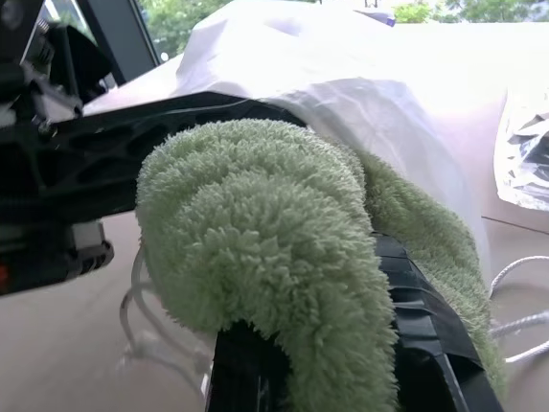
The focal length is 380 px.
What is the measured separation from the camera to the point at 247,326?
5.5 centimetres

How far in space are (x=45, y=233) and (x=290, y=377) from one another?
0.068m

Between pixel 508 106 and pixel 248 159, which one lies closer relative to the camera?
pixel 248 159

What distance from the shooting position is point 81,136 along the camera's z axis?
0.284ft

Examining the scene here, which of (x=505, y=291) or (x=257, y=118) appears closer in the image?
(x=257, y=118)

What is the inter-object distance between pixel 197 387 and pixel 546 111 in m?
0.312

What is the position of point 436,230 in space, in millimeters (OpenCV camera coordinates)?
(45, 7, 105)

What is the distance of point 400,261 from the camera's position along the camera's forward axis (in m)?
0.069

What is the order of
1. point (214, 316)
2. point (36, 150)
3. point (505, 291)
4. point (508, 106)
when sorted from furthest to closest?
point (508, 106) > point (505, 291) > point (36, 150) > point (214, 316)

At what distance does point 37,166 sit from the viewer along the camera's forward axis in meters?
0.087

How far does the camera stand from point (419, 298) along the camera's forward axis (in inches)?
2.38

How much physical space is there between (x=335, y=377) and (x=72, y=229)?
72 mm

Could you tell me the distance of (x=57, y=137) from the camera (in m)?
0.086

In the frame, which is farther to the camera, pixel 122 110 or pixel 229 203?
pixel 122 110

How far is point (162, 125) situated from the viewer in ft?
0.291

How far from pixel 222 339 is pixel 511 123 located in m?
0.319

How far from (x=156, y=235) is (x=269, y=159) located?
0.022 m

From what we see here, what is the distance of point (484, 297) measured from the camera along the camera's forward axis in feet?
0.321

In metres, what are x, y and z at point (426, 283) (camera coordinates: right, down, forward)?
(0.026, 0.013, 0.066)

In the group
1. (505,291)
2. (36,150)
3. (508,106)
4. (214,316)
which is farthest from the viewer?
(508,106)

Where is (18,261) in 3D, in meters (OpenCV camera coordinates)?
(-0.059, 0.013, 0.087)

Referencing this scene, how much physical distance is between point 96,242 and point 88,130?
3.0 cm

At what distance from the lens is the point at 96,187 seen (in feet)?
0.291
